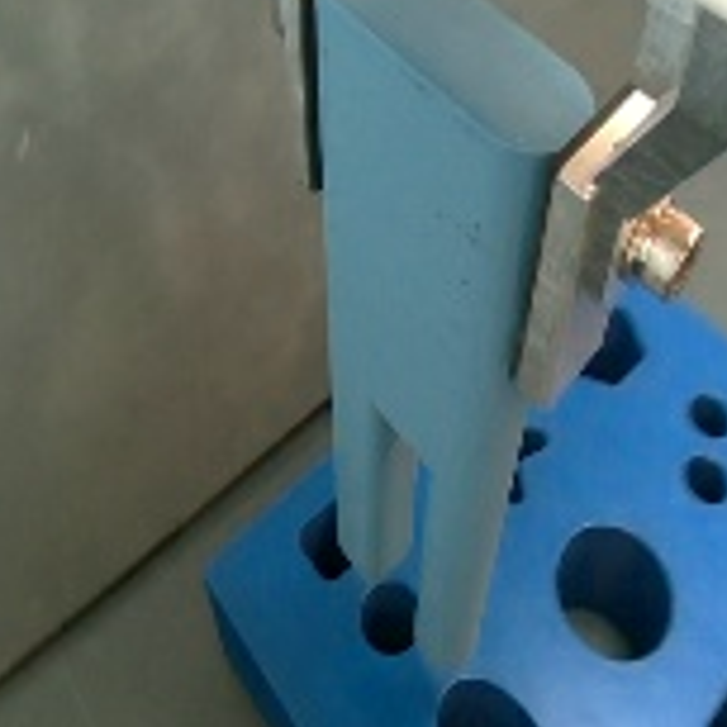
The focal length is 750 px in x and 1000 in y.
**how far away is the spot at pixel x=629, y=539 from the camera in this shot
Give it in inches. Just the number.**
11.2

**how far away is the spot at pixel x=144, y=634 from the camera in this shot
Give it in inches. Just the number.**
12.8

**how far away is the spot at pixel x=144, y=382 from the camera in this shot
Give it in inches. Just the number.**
12.9

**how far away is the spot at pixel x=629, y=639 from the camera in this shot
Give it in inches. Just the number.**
12.1

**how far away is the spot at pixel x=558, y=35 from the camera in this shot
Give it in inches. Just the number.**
18.1

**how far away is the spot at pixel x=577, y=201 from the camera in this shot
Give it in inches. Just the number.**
4.2

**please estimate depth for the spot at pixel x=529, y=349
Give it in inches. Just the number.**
5.2

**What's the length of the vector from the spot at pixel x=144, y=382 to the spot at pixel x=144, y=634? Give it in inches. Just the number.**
3.2

